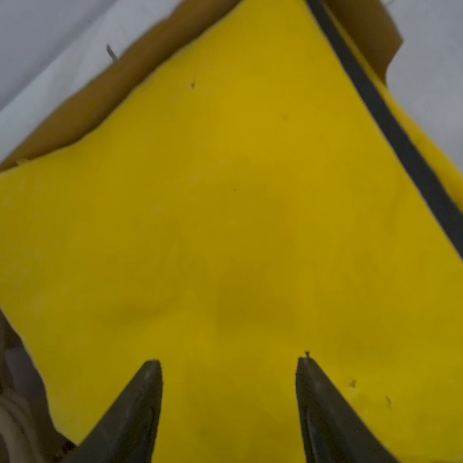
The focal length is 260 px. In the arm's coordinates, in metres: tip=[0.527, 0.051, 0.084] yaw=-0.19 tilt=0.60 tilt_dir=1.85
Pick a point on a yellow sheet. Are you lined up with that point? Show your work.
Yellow sheet: pixel (241, 200)
Going straight down, the gripper lands at: (245, 335)
Error right in the picture ≈ -0.002 m
Error up in the picture ≈ 0.064 m
Picture right, in the arm's axes = (cos(yaw), sin(yaw)) = (cos(-0.19), sin(-0.19)) = (0.982, -0.189)
Picture up, in the arm's axes = (-sin(yaw), cos(yaw)) = (0.189, 0.982)
Move = error right × picture right + error up × picture up = -0.002 × (0.982, -0.189) + 0.064 × (0.189, 0.982) = (0.010, 0.063) m
New position = tip + move = (0.527, 0.051) + (0.010, 0.063) = (0.537, 0.114) m
Length of the move = √(0.010² + 0.063²) = 0.064 m
Lined up (within 0.02 m)? 0.064 ≥ 0.02, so no
